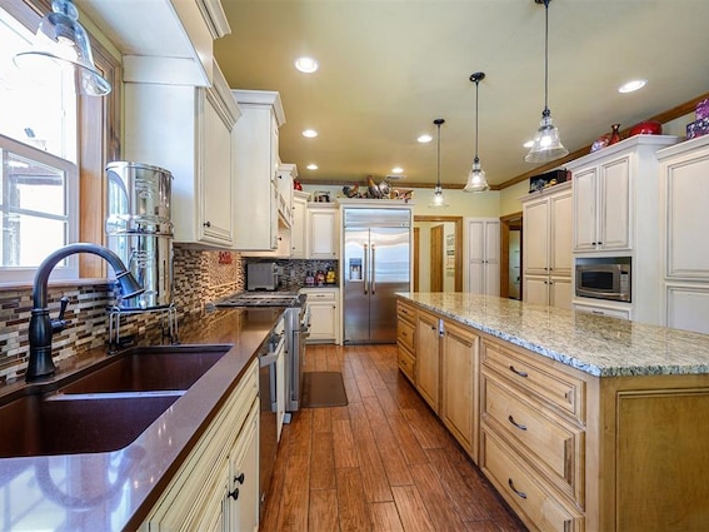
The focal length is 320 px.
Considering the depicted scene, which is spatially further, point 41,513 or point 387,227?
point 387,227

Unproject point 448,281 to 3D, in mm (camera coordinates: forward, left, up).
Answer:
(6297, -1834, -298)

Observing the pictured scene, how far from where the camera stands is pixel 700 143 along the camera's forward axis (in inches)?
97.6

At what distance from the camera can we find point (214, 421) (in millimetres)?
800

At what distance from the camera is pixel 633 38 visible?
6.96ft

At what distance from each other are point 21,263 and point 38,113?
0.54m

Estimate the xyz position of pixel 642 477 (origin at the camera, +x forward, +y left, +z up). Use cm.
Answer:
(108, -95, -70)

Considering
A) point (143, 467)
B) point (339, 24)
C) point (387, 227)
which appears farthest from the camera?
point (387, 227)

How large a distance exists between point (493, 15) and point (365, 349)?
3828mm

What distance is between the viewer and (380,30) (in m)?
1.99

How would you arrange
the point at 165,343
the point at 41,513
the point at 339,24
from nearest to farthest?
the point at 41,513 → the point at 165,343 → the point at 339,24

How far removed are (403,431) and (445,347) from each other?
698mm

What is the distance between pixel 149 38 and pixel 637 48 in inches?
117

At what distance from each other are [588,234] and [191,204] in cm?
361

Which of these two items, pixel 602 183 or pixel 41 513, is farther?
pixel 602 183

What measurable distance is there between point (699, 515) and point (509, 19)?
2469 mm

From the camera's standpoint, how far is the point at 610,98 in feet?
9.50

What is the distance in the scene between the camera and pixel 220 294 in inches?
116

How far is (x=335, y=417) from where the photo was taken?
2.52 meters

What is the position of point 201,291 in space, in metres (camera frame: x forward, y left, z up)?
(2.42, 1.17, -0.19)

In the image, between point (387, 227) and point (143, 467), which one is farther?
point (387, 227)

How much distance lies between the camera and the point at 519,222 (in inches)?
234

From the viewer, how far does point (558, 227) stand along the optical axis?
155 inches
